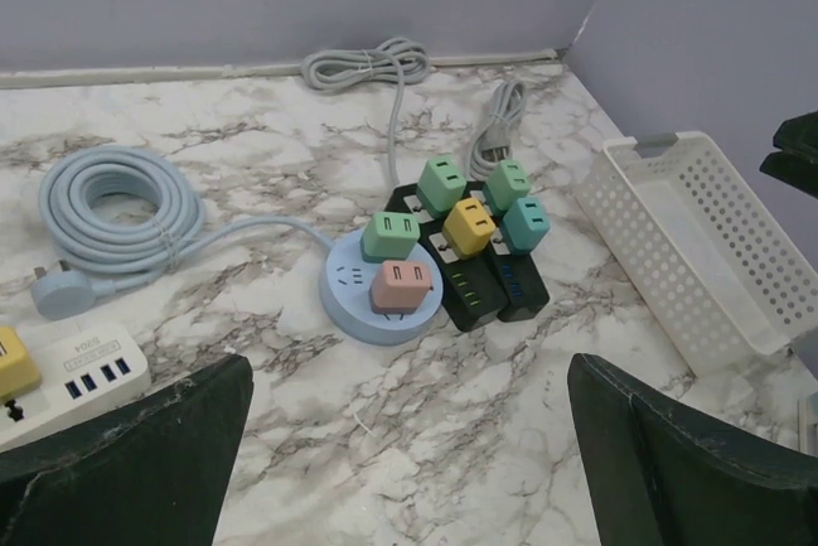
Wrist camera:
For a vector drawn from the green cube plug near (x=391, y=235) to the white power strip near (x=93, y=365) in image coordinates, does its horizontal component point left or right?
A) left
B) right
A
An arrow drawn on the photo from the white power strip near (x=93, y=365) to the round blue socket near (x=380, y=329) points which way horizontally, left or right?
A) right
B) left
A
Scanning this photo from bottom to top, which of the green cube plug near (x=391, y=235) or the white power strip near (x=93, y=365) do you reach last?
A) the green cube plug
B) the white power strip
A
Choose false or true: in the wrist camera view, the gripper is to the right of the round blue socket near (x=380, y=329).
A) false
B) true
B
